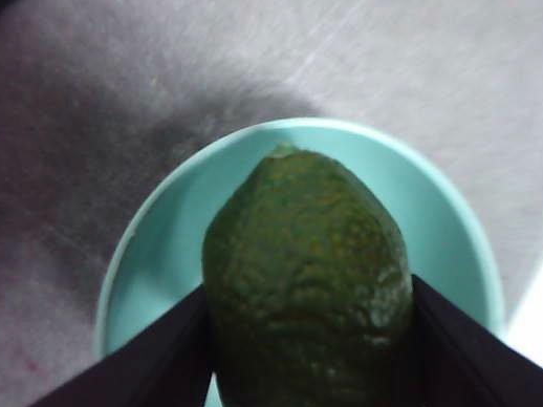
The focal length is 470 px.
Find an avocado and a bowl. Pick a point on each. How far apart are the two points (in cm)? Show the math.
Avocado: pixel (305, 274), depth ≈ 8.4 cm
Bowl: pixel (154, 269), depth ≈ 14.9 cm
Gap across the image ≈ 5.0 cm
Depth gap = 14.9 − 8.4 = 6.5 cm
Distance = √(gap across the image² + depth gap²) = √(5.0² + 6.5²) = 8.2 cm
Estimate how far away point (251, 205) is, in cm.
9.7
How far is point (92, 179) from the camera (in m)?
0.18
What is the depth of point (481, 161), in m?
0.23
